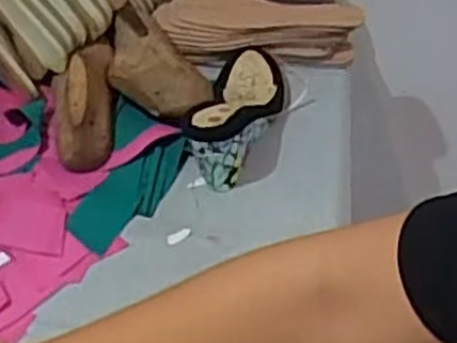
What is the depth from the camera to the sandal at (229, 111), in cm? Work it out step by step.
Opposite edges: (275, 60), (201, 175)
Physical size across the view ≈ 15.4 cm
Apparent size = sqrt((275 - 201)^2 + (175 - 60)^2) = 137 px
Focal length ≈ 810 px
Depth = focal length * physical size / apparent size = 810 * 15.4 / 137 = 91.1 cm
